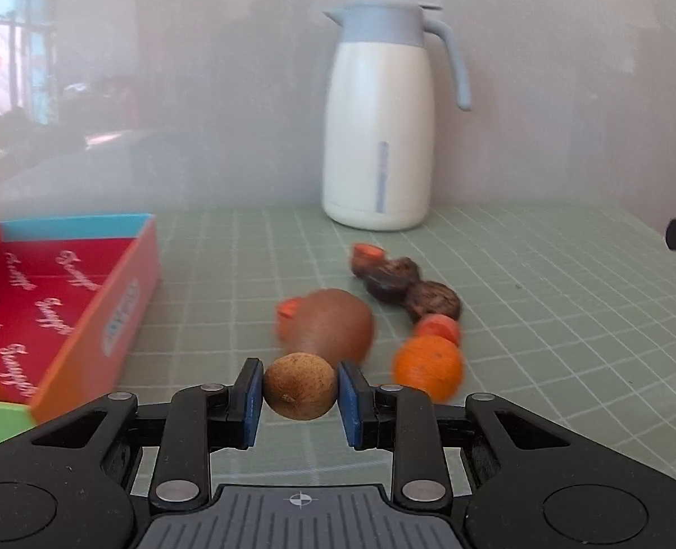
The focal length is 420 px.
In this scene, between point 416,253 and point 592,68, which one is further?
point 592,68

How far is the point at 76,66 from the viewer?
1.386 ft

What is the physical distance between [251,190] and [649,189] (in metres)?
0.772

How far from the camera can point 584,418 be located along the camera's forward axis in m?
0.207

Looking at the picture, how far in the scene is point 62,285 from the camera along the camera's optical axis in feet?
1.011

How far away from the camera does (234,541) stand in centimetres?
4.8

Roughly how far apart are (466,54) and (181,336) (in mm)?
519

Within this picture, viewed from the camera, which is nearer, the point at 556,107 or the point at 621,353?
the point at 621,353

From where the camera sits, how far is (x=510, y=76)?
538 mm

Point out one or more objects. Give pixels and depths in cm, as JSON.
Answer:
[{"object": "round orange mandarin", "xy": [428, 367], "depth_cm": 20.8}, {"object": "grey-blue lid", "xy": [382, 26], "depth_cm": 38.1}, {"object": "small round brown fruit", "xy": [300, 386], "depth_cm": 12.7}, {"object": "larger brown kiwi", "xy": [330, 325], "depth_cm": 22.0}, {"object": "red-lined cardboard box", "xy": [15, 308], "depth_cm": 26.7}, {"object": "pale green gridded table mat", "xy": [554, 330], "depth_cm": 29.4}]

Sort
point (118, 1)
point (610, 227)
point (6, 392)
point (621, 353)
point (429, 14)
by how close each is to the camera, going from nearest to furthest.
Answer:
point (6, 392) < point (621, 353) < point (118, 1) < point (429, 14) < point (610, 227)

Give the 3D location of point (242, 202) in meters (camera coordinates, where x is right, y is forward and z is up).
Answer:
(-0.127, 0.548, 0.097)

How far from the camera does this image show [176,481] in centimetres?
6.1

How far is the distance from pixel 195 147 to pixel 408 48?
0.964 ft

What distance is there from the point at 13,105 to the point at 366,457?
60.8 centimetres

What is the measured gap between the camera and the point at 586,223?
545 mm

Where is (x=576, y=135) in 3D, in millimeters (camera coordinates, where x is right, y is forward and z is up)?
(406, 595, 229)

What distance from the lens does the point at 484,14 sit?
494 mm
